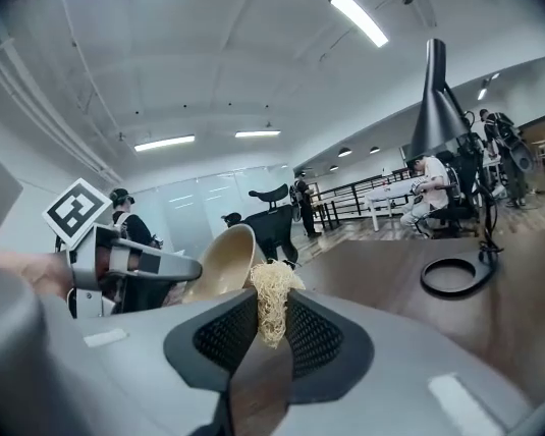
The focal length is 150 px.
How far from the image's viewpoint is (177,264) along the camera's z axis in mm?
159

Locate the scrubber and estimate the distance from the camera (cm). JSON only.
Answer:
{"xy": [274, 295], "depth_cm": 9.2}

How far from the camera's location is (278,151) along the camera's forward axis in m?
4.944

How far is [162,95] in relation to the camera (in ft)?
6.921

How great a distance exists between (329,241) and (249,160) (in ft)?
10.747

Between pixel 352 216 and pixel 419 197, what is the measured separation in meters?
2.522

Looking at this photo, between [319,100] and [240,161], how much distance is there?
2.745 m

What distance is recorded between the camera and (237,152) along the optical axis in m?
4.318

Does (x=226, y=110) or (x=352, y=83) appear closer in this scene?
(x=352, y=83)

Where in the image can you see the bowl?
(223, 261)

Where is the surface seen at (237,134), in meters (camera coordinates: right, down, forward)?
(-0.784, -1.862, 3.168)

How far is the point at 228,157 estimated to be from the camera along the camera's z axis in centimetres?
419.1

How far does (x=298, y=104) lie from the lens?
12.176ft

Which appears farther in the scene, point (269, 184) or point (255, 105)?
point (269, 184)

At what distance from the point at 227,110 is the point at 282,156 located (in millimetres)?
2358

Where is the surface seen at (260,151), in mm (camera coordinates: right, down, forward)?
(-394, -2117, 4643)

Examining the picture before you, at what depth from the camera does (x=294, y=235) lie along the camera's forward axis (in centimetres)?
417.0

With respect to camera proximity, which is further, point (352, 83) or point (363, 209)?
point (363, 209)

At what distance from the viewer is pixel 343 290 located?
34.5 cm
